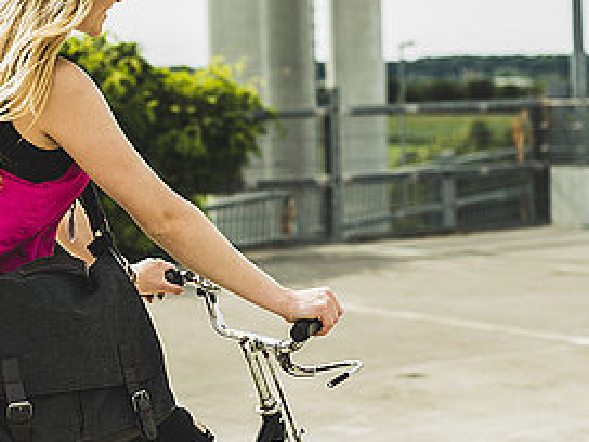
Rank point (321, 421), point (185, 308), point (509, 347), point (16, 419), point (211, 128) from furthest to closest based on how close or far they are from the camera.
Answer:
point (211, 128)
point (185, 308)
point (509, 347)
point (321, 421)
point (16, 419)

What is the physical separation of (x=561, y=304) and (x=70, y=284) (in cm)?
828

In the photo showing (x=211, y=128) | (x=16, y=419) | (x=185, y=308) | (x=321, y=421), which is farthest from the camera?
(x=211, y=128)

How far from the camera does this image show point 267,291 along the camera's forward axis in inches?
117

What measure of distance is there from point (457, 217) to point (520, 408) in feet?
29.6

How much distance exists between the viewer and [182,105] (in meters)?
13.0

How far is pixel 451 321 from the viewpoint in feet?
33.1

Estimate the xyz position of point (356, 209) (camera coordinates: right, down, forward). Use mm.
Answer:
(599, -118, 15875)

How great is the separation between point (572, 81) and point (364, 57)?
637 centimetres

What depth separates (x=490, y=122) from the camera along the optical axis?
55.4ft

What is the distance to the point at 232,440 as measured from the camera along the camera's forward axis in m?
6.75

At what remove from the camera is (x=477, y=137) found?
56.4 feet

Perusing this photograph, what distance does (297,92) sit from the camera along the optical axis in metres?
19.6

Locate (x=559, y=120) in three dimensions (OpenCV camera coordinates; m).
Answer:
(2.76, -1.05, 17.09)

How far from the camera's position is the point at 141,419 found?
9.48 feet

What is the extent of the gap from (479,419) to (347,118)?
9801 mm

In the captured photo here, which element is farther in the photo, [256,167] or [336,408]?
[256,167]

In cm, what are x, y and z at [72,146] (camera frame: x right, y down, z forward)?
(-39, -13, 282)

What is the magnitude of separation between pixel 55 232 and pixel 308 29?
56.1 feet

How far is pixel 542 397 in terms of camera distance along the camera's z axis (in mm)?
7644

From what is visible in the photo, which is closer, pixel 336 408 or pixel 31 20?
pixel 31 20

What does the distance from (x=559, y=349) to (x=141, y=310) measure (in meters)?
6.31

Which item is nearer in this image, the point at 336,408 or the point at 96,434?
the point at 96,434
